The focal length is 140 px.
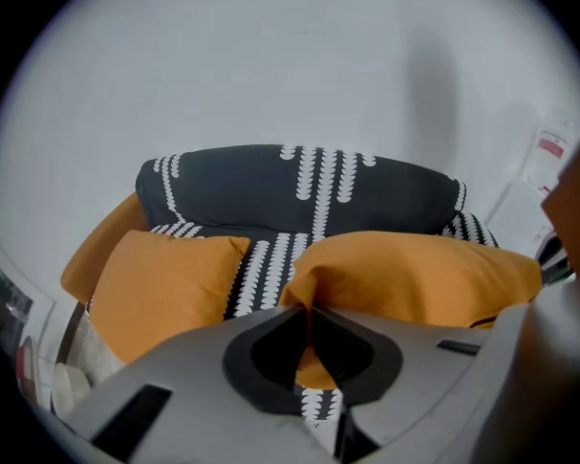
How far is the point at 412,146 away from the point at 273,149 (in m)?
0.48

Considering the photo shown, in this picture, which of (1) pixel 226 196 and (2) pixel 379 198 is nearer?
(2) pixel 379 198

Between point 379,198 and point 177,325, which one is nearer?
point 177,325

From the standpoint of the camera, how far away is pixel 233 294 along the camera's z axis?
358 millimetres

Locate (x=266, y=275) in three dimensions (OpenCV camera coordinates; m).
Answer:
(-0.069, 0.124, 0.403)

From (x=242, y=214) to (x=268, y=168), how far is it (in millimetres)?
195

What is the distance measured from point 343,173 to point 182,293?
1.656 feet

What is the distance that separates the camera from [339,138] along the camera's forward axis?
398mm

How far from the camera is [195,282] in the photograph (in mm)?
242

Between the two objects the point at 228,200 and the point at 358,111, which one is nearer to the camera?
the point at 358,111

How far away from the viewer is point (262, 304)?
0.34 metres

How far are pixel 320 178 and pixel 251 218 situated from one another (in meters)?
0.28

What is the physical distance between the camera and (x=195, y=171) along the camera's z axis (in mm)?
462

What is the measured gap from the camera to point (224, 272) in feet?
0.90

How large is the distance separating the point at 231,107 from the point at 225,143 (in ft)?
0.42

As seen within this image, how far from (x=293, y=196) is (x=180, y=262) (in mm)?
366

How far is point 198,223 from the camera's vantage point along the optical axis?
578mm

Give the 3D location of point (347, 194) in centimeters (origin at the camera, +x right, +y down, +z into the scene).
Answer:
(18.4, -12.1, 43.5)

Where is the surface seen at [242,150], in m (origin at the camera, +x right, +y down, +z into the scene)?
(-0.161, -0.270, 0.432)

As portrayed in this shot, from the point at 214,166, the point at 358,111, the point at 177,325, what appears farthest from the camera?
the point at 214,166

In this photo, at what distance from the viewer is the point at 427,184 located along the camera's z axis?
0.37 metres

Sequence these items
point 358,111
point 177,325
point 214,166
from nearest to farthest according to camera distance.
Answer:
point 177,325, point 358,111, point 214,166

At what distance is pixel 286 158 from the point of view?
41.6 cm
